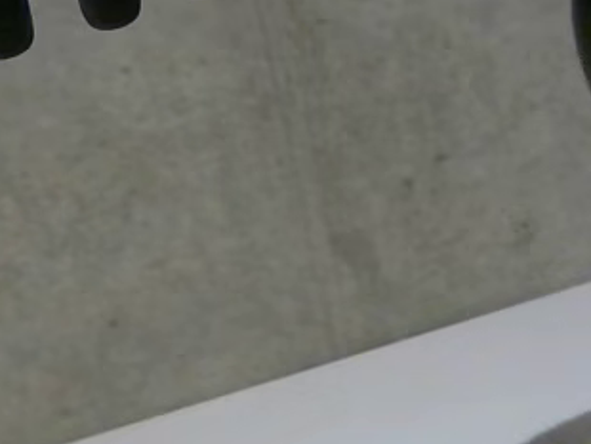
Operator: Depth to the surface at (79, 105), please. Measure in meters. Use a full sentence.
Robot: In camera coordinates, the surface at (79, 105) has a depth of 0.645m.
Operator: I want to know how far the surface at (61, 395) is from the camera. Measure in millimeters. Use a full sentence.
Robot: In camera coordinates, the surface at (61, 395) has a depth of 672mm.
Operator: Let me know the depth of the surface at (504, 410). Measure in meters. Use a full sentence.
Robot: The surface at (504, 410) is at a depth of 0.579m.
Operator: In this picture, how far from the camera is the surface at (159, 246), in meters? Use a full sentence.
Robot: In camera coordinates, the surface at (159, 246) has a depth of 0.680m.
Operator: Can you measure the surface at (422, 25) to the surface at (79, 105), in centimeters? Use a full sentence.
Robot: A straight line from the surface at (422, 25) to the surface at (79, 105) would be 32.5cm long.
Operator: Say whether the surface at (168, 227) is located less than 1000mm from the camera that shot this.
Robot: yes
